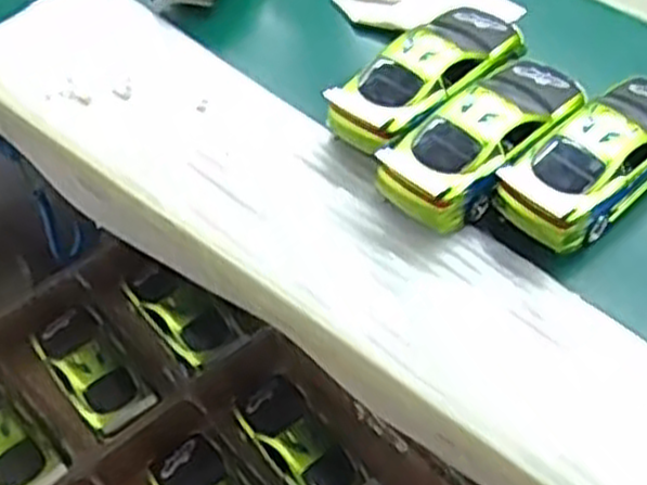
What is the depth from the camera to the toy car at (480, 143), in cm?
46.0
